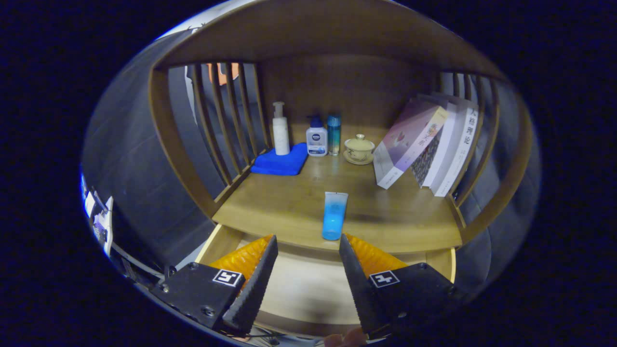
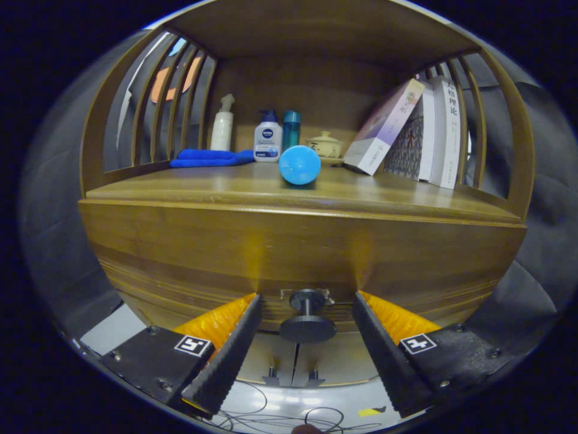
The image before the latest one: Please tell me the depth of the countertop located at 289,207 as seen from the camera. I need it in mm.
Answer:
The camera is 295 millimeters from the countertop located at 289,207.
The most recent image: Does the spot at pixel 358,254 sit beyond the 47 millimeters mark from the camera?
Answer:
yes
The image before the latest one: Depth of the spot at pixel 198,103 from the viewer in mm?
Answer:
It's about 192 millimeters away.
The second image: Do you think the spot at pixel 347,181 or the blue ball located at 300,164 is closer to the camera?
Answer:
The blue ball located at 300,164, I think.
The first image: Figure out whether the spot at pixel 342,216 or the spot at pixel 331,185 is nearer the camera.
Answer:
That's the spot at pixel 342,216.
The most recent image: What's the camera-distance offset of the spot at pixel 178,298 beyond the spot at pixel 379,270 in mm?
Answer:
The spot at pixel 178,298 sits 30 millimeters further back.
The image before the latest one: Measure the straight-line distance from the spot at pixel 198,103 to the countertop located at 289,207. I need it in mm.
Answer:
293 millimeters
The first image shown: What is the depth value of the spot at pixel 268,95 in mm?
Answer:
Somewhere near 394 millimeters.
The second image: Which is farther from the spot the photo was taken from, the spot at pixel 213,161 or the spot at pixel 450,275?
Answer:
The spot at pixel 213,161 is deeper.
